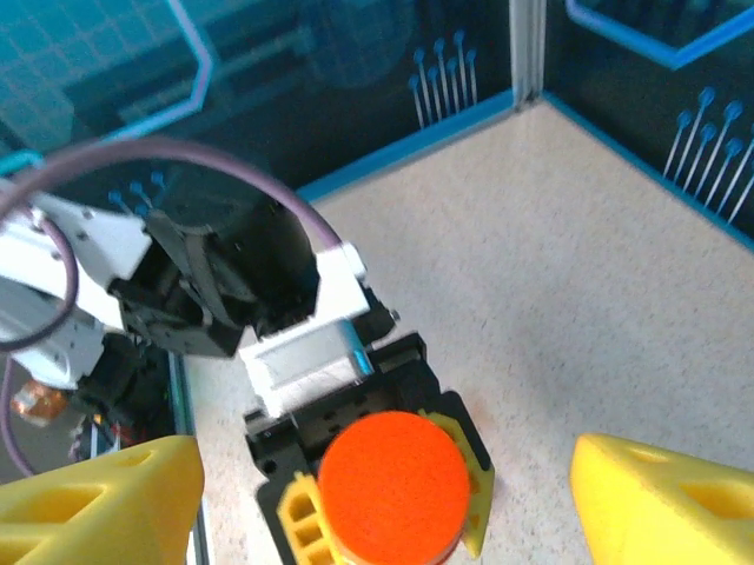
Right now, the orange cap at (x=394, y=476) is 2.4 in from the gripper tips.
